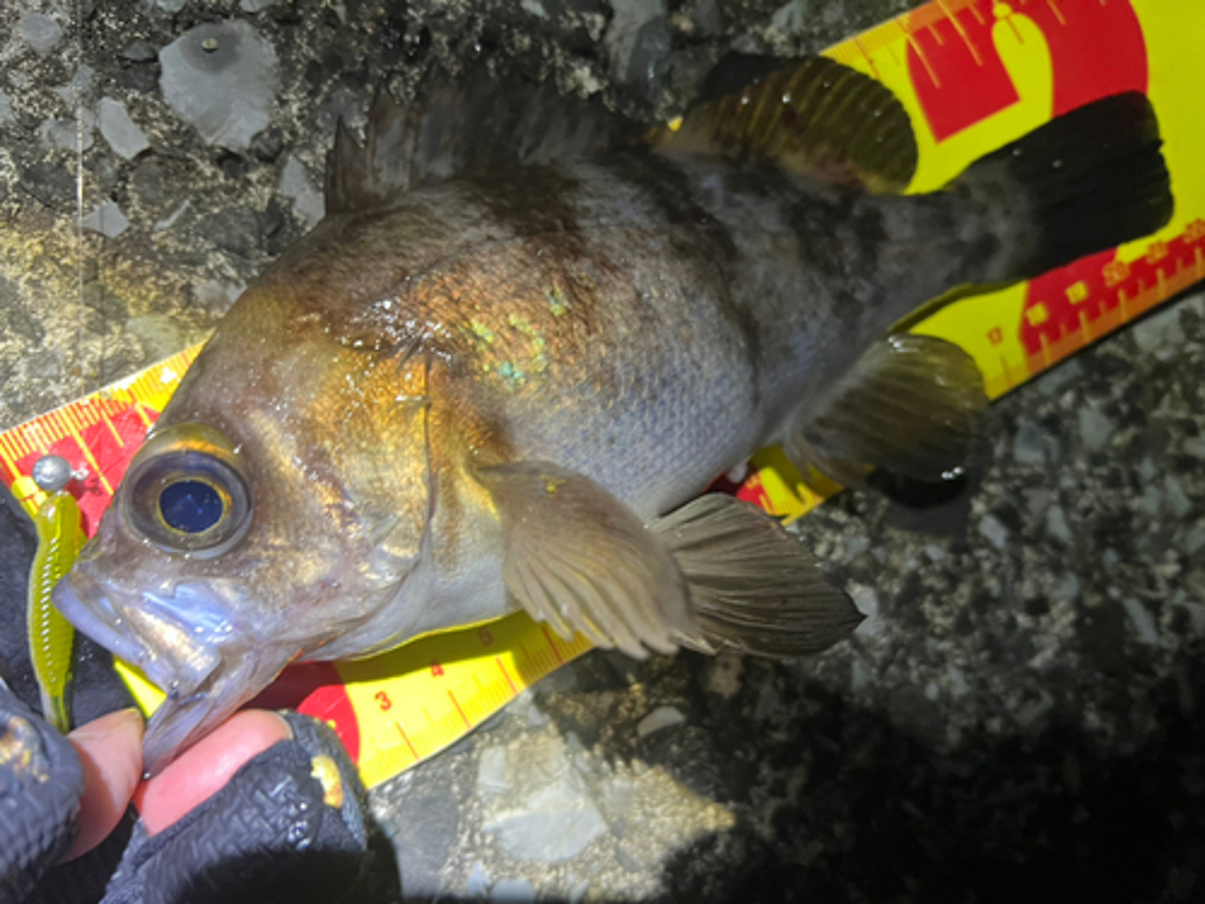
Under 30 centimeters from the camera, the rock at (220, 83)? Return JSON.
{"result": true}
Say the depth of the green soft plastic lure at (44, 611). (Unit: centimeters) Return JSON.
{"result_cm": 19.1}
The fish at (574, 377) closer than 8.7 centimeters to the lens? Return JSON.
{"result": false}
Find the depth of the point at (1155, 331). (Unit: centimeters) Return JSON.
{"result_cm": 23.6}
